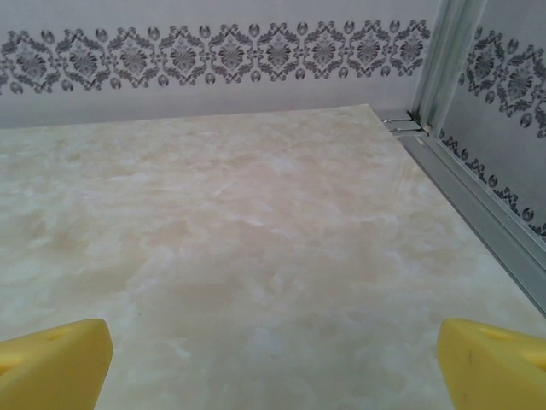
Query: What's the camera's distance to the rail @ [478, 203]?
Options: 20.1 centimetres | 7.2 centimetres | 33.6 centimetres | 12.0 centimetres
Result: 33.6 centimetres
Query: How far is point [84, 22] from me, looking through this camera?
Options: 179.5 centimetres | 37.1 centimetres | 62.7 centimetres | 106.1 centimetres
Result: 37.1 centimetres
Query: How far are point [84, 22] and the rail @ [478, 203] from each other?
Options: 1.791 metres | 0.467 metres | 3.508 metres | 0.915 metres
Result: 0.467 metres
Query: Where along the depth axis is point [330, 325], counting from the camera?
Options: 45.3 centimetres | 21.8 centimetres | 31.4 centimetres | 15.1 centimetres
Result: 21.8 centimetres
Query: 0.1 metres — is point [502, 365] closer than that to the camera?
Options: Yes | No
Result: Yes
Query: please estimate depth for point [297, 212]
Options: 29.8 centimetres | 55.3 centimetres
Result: 29.8 centimetres
